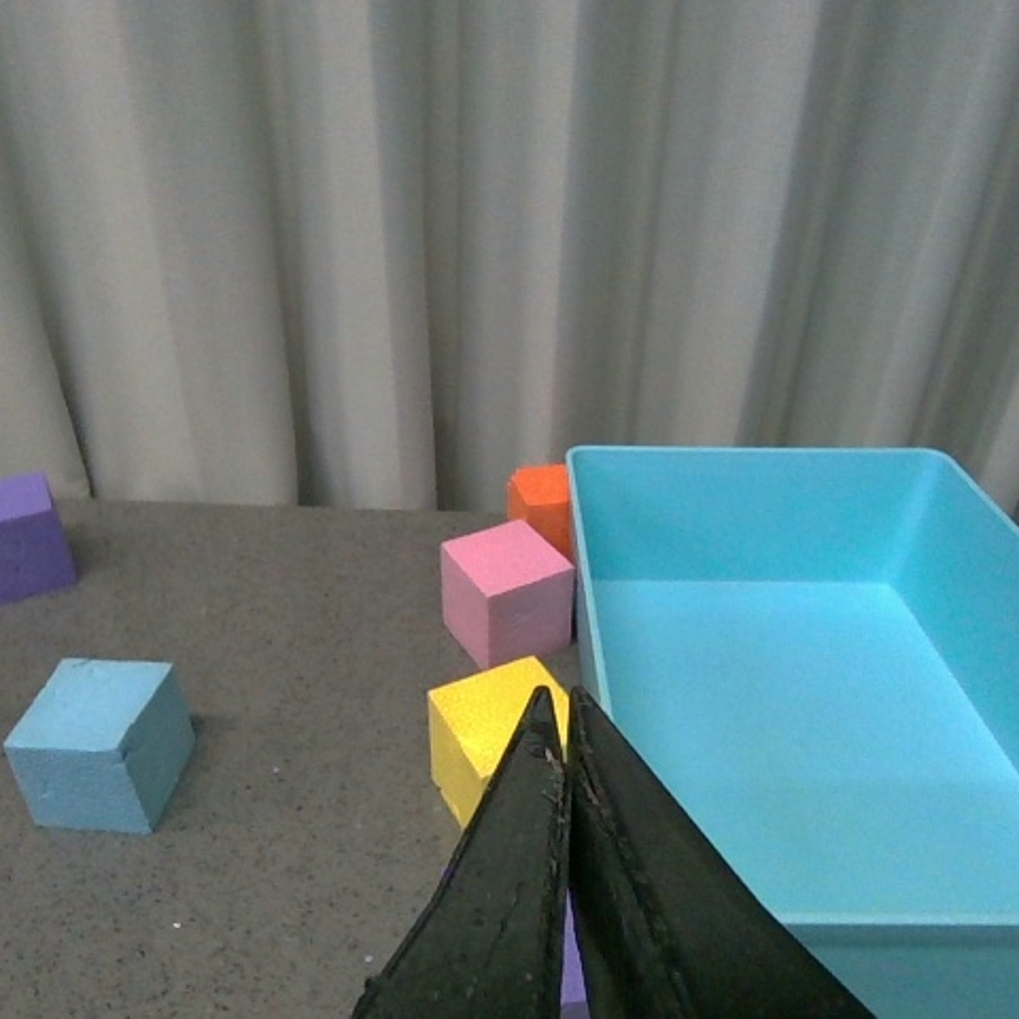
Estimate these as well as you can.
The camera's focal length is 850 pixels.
I want to know how far the purple cube at column 7, row 525 is from the camera. Answer in m. Reply in plain English.
The range from the camera to the purple cube at column 7, row 525 is 0.545 m.
How wide does the block at column 96, row 752 measure (m)? Reply in plain English.
The block at column 96, row 752 is roughly 0.091 m across.
Find the distance between the block at column 96, row 752 and the camera. Answer in m. Reply in plain English.
The block at column 96, row 752 is at a depth of 0.378 m.
depth from camera for the light-blue bin at column 871, row 688
Answer in m. Reply in plain English.
The camera sees the light-blue bin at column 871, row 688 at a depth of 0.494 m.
What is the distance between the purple cube at column 7, row 525 and the light-blue bin at column 871, row 688, measured point to point (m)? Reply in plain English.
Going straight from the purple cube at column 7, row 525 to the light-blue bin at column 871, row 688 covers 0.547 m.
